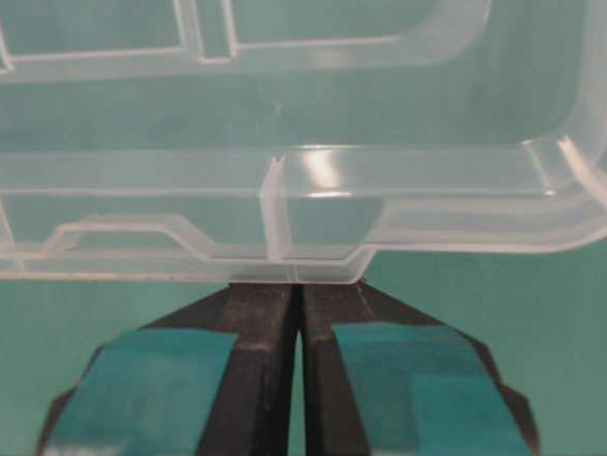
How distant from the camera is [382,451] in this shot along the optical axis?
0.065 meters

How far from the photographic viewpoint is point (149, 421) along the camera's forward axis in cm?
6.9

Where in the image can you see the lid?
(276, 213)

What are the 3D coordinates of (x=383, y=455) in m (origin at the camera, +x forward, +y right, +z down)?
(0.065, 0.008, 0.022)

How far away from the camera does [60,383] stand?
0.343 metres

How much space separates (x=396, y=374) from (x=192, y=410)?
2.4 cm

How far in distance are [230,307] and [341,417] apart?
35mm

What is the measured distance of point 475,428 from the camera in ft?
0.225

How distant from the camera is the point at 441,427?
0.069 metres

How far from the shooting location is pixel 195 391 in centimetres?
7.4

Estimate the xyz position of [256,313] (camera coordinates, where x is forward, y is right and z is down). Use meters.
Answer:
(0.099, -0.007, 0.013)

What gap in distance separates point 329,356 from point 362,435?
17 mm

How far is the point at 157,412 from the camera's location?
70 millimetres

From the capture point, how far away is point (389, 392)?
2.96 inches
